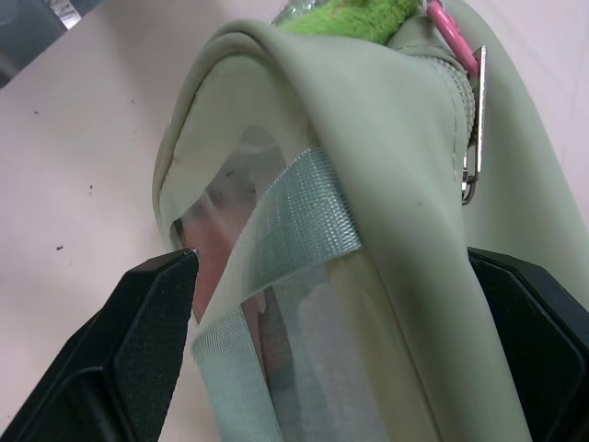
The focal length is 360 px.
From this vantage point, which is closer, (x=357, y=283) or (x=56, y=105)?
(x=357, y=283)

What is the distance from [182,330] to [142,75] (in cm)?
17.9

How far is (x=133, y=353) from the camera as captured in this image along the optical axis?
0.063 m

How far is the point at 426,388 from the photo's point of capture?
2.53 inches

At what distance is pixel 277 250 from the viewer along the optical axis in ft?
0.239

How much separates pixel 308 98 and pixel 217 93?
4.2 centimetres

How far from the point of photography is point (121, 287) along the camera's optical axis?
0.231 feet

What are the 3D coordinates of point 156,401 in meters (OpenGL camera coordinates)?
(-0.027, -0.036, -0.072)

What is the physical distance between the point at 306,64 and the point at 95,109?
0.572 feet

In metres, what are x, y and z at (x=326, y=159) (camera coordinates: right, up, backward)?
(0.007, 0.011, -0.068)

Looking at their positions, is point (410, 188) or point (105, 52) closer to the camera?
point (410, 188)

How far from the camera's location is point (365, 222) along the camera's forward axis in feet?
0.212

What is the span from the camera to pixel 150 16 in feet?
0.740

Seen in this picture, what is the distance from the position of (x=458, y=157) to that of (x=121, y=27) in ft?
0.705

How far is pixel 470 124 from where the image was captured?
105 millimetres

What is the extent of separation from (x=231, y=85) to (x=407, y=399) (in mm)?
82

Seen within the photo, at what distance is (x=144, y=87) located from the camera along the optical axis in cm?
21.3

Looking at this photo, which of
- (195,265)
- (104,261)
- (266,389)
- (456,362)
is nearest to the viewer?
(456,362)

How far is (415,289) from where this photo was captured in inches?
2.43

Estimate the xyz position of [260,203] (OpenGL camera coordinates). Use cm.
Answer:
(-0.6, 0.4, -8.0)

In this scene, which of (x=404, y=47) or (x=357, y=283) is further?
(x=404, y=47)

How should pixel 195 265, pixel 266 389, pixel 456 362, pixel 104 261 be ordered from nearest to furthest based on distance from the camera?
pixel 456 362 < pixel 195 265 < pixel 266 389 < pixel 104 261

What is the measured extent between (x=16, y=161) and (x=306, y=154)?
0.178m
